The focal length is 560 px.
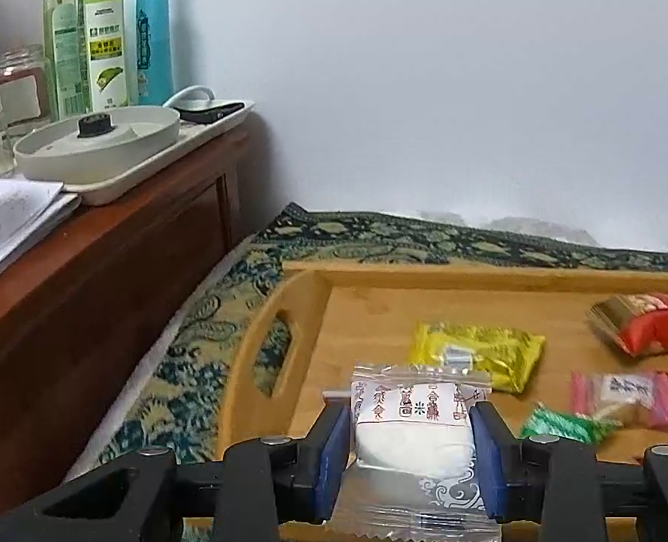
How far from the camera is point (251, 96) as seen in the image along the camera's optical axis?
0.649 metres

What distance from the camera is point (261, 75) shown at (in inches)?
24.95

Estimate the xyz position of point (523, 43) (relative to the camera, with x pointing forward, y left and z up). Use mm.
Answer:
(540, -196, 246)

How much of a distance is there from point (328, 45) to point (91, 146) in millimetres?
301

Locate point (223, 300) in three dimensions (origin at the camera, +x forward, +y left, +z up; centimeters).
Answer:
(48.0, 9.7, -2.6)

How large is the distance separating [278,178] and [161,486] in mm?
621

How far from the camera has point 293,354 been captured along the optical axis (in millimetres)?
368

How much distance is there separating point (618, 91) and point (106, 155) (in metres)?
0.513

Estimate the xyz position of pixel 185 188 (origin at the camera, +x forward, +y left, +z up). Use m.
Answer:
(0.478, 0.131, 0.072)

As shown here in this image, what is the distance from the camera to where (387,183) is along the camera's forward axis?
2.143 feet

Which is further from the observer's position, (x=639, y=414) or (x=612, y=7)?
(x=612, y=7)

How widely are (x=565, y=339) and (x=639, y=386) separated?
0.094 metres

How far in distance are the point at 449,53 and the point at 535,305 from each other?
307 millimetres

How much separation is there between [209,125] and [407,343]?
305mm

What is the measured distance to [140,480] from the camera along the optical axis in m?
0.086

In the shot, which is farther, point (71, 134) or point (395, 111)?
point (395, 111)

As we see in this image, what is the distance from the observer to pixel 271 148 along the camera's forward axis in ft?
2.207

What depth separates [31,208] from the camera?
0.371 meters

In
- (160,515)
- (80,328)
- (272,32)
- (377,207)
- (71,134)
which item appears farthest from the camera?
(377,207)

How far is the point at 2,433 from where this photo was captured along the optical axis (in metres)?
0.293

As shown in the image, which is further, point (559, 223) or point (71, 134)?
point (559, 223)

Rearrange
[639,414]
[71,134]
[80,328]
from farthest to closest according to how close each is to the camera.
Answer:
[71,134] > [80,328] > [639,414]

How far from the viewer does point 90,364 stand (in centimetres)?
38.8
